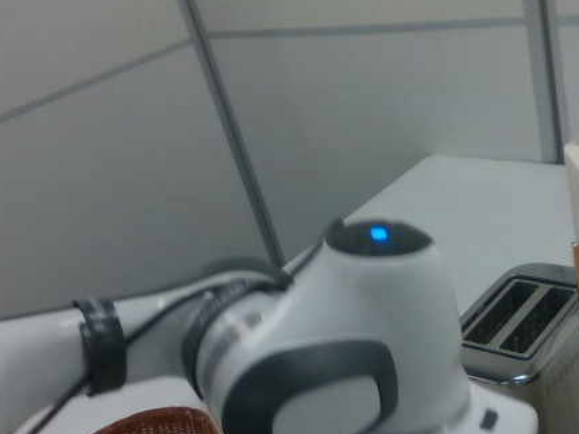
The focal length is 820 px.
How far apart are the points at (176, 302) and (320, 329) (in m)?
0.131
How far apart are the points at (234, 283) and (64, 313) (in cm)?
11.2
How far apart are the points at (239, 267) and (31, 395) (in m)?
0.163
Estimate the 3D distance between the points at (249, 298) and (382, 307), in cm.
9.8
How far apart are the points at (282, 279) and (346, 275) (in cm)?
11.2
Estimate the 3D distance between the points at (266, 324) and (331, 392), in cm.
6.1
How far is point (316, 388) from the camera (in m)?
0.485
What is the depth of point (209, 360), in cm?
51.9
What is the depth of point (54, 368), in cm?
52.7
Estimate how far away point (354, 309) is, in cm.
50.1
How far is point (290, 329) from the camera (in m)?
0.497
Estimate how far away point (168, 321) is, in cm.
56.7
